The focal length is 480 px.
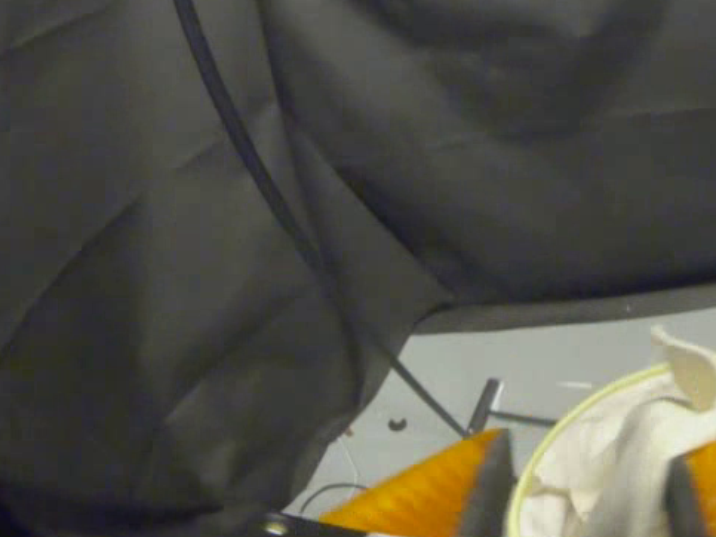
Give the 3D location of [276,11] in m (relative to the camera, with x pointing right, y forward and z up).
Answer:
(-0.199, 0.755, 0.497)

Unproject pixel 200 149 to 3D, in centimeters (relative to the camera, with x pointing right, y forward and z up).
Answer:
(-30.1, 81.1, 21.7)

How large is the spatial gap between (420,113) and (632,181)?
1.324 feet

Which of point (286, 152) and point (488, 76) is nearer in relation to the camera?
point (488, 76)

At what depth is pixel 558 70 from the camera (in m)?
0.613

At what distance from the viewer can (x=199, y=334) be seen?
2.834ft

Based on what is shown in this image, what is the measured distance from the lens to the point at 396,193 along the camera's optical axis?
952 millimetres

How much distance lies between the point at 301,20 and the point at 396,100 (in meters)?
0.249

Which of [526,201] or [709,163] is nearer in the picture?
[709,163]

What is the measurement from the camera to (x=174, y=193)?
79.2 centimetres

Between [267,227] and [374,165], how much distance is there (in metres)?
0.256

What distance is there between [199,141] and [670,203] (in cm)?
87.1

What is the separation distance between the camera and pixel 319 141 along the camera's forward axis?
36.52 inches

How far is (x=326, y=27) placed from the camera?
29.11 inches

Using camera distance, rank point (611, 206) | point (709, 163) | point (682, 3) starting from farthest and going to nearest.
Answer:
point (611, 206)
point (709, 163)
point (682, 3)

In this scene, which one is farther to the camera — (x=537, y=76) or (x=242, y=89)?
(x=242, y=89)

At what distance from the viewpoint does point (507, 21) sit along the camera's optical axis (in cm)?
59.8

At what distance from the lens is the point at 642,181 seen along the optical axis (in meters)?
0.695

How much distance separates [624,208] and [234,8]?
2.819ft

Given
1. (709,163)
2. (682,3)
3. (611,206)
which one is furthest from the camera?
(611,206)

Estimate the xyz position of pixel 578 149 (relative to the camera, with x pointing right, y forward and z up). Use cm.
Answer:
(36.1, 70.2, 22.7)

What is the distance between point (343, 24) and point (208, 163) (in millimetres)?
360

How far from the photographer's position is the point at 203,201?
2.742 feet
